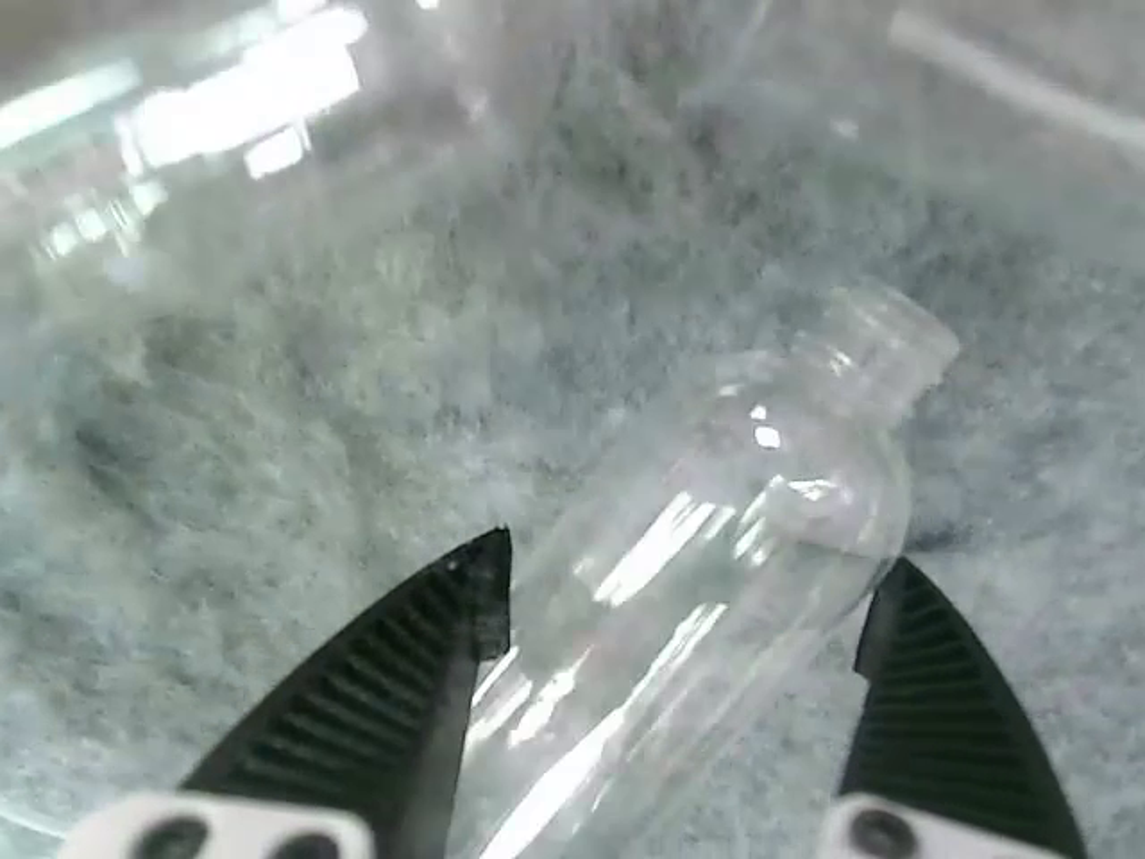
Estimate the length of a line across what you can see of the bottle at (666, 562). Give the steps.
Real size ≈ 5.2 cm
Edges: (587, 490), (785, 671)
Size in the image = sqrt((785 - 587)^2 + (671 - 490)^2) = 268 px
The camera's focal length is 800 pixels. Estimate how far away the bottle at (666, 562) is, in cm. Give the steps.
Distance = focal length * real size / size in the image = 800 * 5.2 / 268 = 15.5 cm
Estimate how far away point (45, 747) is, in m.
0.177
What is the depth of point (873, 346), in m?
0.134
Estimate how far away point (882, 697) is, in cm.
9.3
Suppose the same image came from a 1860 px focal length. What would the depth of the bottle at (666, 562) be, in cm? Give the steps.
Distance = focal length * real size / size in the image = 1860 * 5.2 / 268 = 36.1 cm
